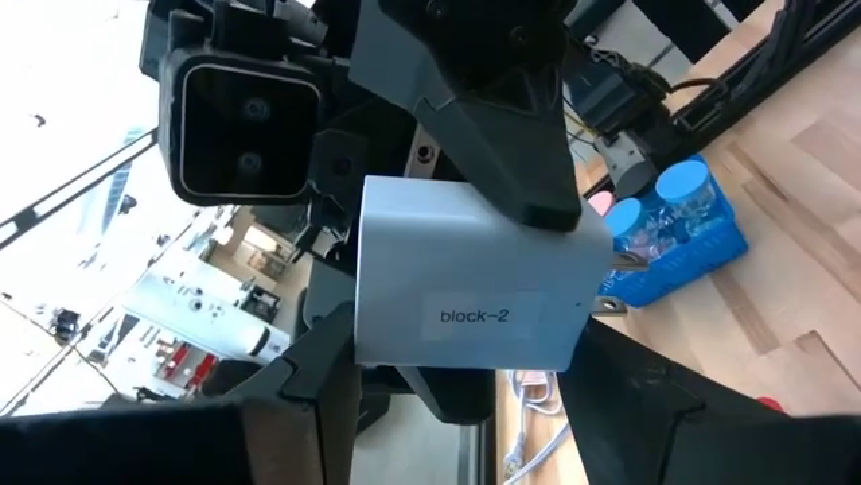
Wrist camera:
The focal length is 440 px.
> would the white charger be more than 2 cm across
yes
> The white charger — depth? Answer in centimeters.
8.0
